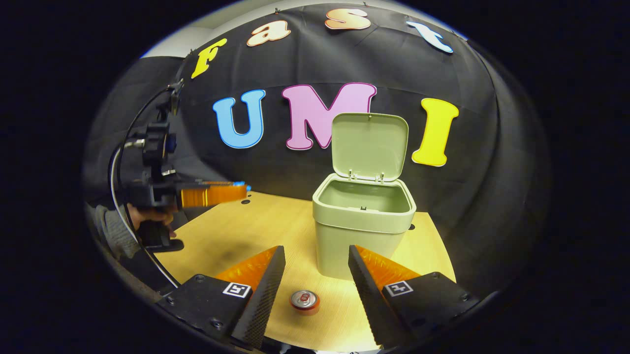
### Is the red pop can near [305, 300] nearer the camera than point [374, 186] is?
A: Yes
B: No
A: Yes

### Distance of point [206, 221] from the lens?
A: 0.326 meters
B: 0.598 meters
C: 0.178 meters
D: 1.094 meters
B: 0.598 meters

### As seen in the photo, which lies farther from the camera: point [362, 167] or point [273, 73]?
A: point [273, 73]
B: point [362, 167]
A: point [273, 73]

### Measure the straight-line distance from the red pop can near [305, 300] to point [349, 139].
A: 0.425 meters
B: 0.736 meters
A: 0.425 meters

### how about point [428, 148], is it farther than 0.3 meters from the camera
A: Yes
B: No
A: Yes

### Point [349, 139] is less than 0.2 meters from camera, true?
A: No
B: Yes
A: No

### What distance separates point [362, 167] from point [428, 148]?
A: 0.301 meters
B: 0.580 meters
A: 0.301 meters

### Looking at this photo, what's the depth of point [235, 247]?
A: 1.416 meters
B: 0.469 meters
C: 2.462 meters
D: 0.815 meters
B: 0.469 meters

